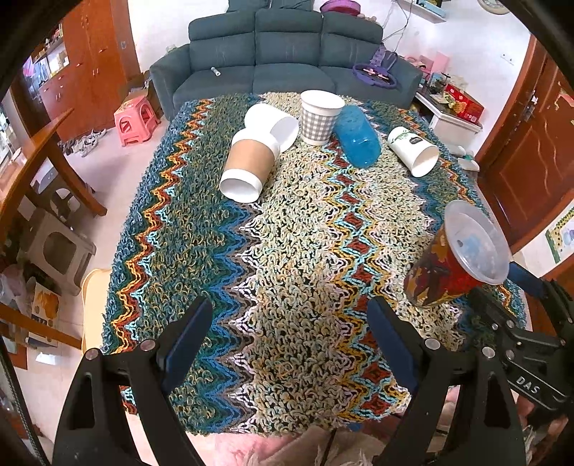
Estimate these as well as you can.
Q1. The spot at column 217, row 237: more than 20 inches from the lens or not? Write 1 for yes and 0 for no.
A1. 0

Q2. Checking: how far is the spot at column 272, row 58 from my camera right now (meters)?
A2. 1.39 meters

